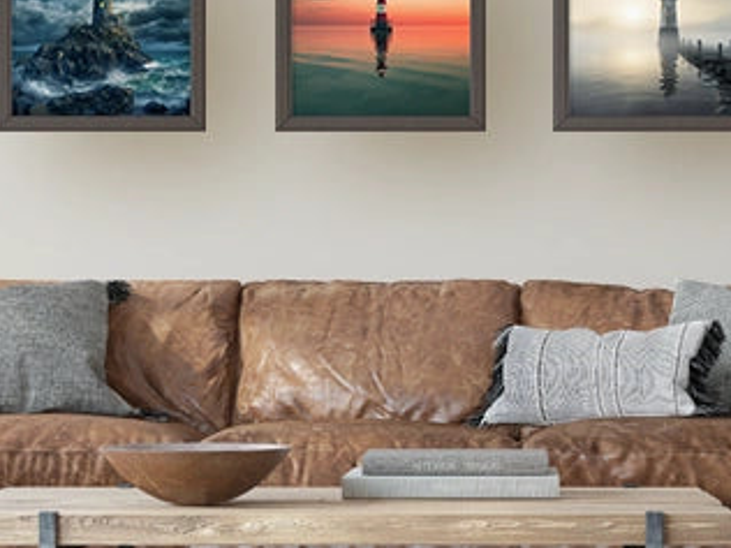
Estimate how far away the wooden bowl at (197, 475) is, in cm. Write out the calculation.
Edge pixels: (105, 461), (290, 452)
Physical size ≈ 32.3 cm
Apparent size = sqrt((290 - 105)^2 + (461 - 452)^2) = 185 px
Focal length ≈ 1740 px
Depth = focal length * physical size / apparent size = 1740 * 32.3 / 185 = 303.8 cm
